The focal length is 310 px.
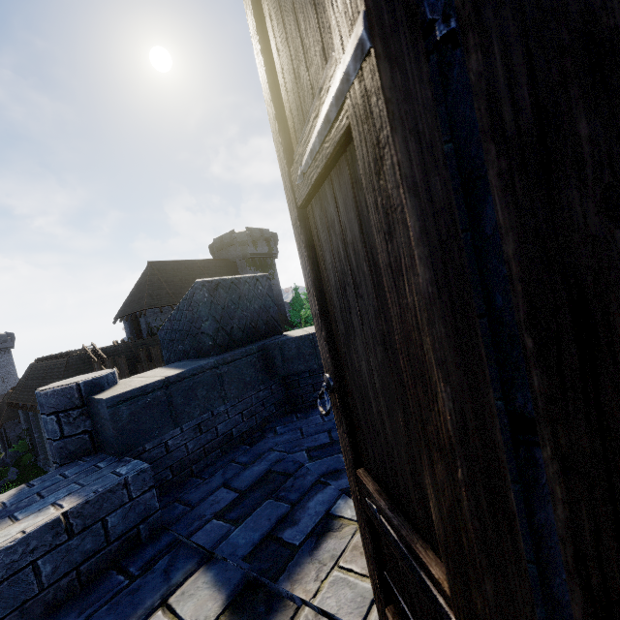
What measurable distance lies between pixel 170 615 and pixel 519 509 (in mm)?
2070

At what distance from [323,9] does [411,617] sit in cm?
174

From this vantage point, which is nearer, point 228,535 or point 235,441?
point 228,535

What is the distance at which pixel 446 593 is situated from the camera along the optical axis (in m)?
0.68

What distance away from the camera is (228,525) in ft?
7.50

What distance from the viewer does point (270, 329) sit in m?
4.75

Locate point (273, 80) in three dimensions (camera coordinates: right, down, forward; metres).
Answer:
(-0.13, -0.83, 1.12)

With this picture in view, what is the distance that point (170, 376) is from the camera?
3.14 m

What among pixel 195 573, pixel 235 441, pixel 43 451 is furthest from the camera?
pixel 43 451

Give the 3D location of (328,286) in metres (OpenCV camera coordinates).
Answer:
(0.07, -0.08, 1.10)

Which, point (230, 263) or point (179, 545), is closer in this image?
point (179, 545)

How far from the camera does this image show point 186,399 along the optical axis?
127 inches

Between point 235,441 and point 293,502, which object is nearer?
point 293,502

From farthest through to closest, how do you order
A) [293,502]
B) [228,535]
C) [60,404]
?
1. [60,404]
2. [293,502]
3. [228,535]

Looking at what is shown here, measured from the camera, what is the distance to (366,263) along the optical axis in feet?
2.51

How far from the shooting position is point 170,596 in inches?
71.2

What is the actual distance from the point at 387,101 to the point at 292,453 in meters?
3.24

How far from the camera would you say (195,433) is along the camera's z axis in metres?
3.25

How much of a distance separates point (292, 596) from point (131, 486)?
1.43 meters

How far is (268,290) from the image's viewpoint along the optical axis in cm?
485

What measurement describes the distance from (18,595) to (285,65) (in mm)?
3023

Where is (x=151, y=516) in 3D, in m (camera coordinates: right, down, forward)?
(-1.22, 1.60, 2.40)

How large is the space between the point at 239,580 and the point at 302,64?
8.15 feet
